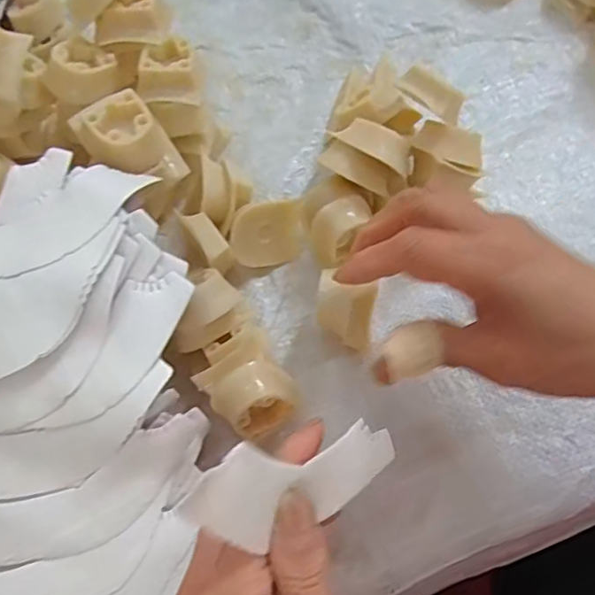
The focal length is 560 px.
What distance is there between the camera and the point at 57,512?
10.10 inches

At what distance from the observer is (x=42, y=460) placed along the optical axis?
25.4 cm

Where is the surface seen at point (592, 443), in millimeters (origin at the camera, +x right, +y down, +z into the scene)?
(159, 79, 301)

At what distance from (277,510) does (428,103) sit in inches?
8.91

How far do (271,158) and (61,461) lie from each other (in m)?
0.23

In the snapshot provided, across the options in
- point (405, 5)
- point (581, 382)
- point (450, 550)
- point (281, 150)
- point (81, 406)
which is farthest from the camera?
point (405, 5)

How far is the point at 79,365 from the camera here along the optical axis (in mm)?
245

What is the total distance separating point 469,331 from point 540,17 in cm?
33.5

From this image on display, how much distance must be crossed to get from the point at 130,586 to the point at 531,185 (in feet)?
1.09

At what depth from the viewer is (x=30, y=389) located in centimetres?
24.4

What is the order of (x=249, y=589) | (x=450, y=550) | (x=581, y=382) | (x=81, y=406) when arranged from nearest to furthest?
(x=249, y=589) → (x=581, y=382) → (x=81, y=406) → (x=450, y=550)

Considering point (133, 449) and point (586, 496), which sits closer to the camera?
point (133, 449)

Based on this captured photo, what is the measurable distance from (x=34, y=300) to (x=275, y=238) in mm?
146

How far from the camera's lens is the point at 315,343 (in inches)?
13.00

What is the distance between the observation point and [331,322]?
0.991ft

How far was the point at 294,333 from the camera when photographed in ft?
1.09

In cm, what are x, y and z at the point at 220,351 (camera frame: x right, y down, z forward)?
(-4.1, 2.9, 29.6)

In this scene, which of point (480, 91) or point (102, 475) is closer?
point (102, 475)

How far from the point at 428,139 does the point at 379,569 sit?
23.1cm

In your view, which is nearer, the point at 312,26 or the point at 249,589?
the point at 249,589

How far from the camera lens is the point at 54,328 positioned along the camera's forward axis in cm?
23.9

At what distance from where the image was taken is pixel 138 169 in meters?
0.28

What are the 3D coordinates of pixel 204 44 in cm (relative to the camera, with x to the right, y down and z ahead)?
(-7.0, -19.2, 42.9)
